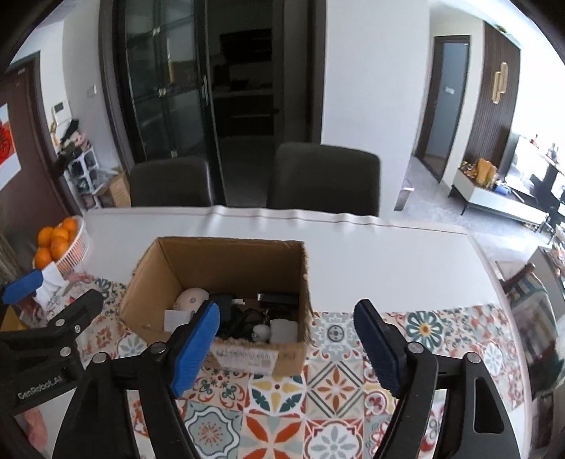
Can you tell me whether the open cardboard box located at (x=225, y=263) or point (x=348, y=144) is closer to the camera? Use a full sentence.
Of point (x=348, y=144) and the open cardboard box located at (x=225, y=263), the one nearer the lens is the open cardboard box located at (x=225, y=263).
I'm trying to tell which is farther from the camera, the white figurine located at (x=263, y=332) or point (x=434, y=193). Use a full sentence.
As for the white figurine located at (x=263, y=332) and point (x=434, y=193), the farther away is point (x=434, y=193).
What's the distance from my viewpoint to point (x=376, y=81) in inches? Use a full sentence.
From the lens, point (x=376, y=81) is about 38.1 inches away.
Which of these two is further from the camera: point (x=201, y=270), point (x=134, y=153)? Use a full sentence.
Checking point (x=201, y=270) against point (x=134, y=153), the farther from the camera turns out to be point (x=134, y=153).
